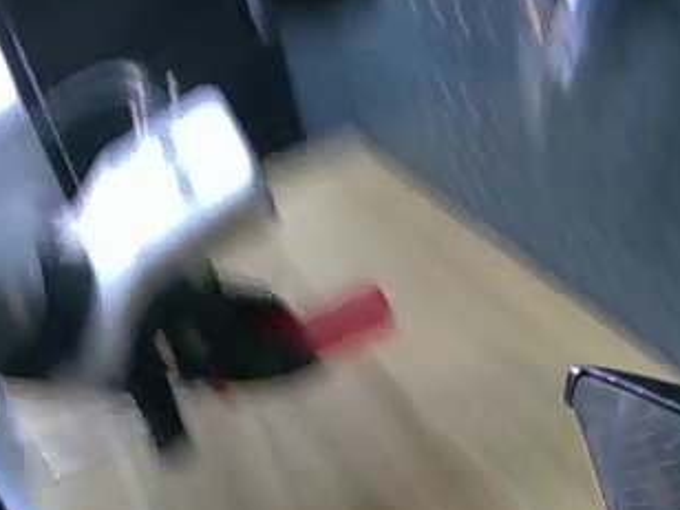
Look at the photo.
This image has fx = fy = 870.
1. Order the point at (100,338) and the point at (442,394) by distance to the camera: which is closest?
Pretty sure it's the point at (100,338).
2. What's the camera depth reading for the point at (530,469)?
Approximately 0.362 m.
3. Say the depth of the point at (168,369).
Its depth is about 0.318 m.
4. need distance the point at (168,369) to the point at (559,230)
~0.207 m
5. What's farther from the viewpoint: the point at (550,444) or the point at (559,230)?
It would be the point at (559,230).
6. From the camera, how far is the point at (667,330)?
About 0.386 m.
